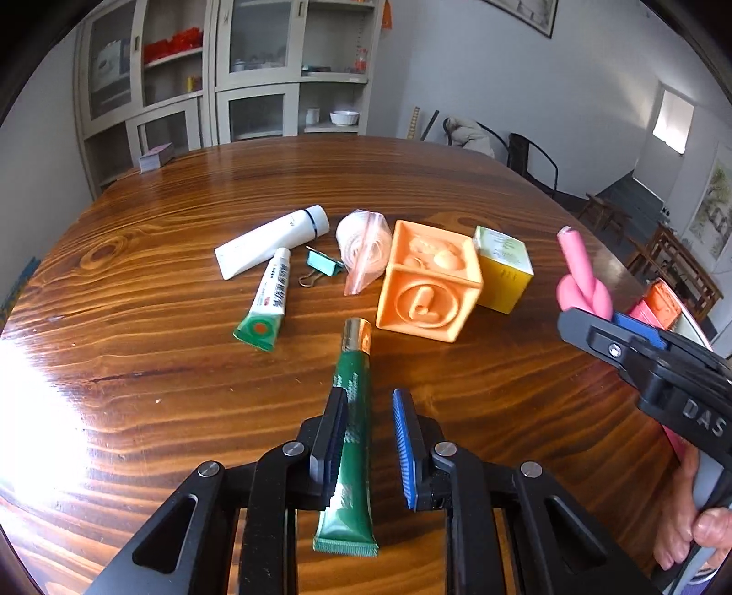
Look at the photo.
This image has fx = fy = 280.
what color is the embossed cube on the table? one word Orange
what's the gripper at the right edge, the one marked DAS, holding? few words A pink twisted, balloon-like object
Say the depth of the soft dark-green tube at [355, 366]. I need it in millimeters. 141 mm.
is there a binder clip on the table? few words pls Yes, a teal one
